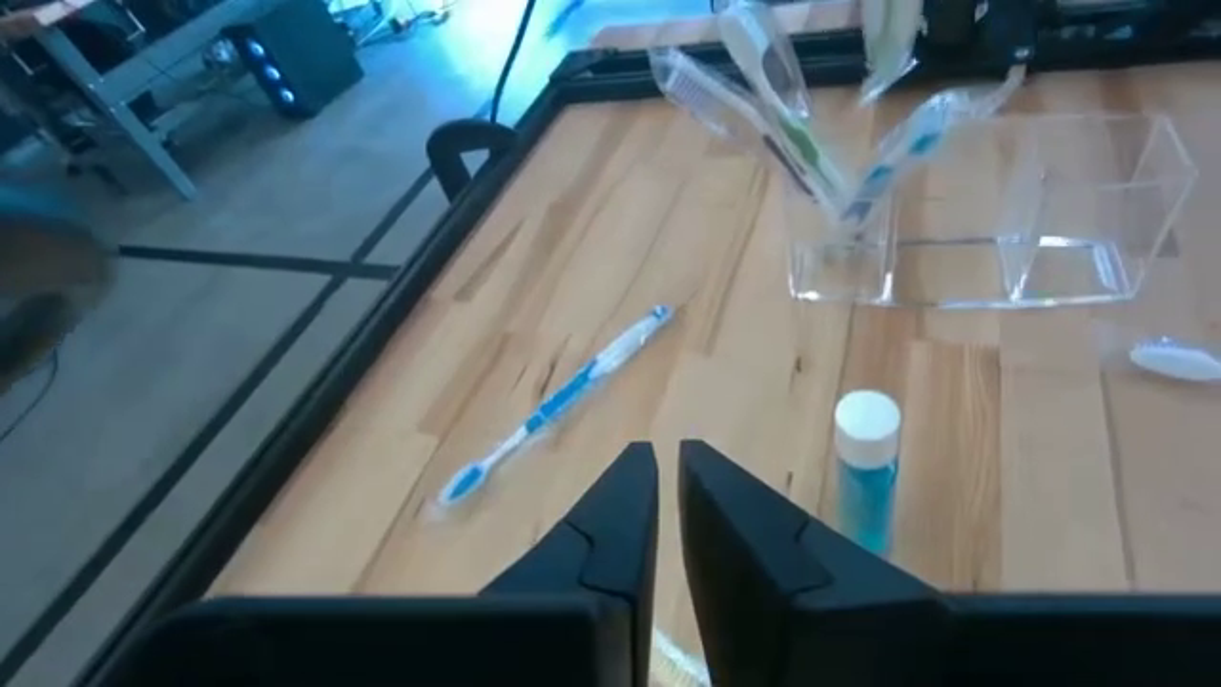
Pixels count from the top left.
With view-space z negative in front of the camera, would the toothbrush at [630, 342] or the white cap at [867, 409] have a z of greater magnitude? Answer the toothbrush at [630, 342] or the white cap at [867, 409]. the toothbrush
Would the toothbrush at [630, 342] need a longer hook than the white cap at [867, 409] to pull it in to the camera? yes
If you pull the white cap at [867, 409] toward the centre of the photo, on which side of it are you, right or left? left
To make the toothbrush at [630, 342] bump the white cap at [867, 409] by a sideways shove, should the shove go rightward or leftward, as the camera sees it? rightward
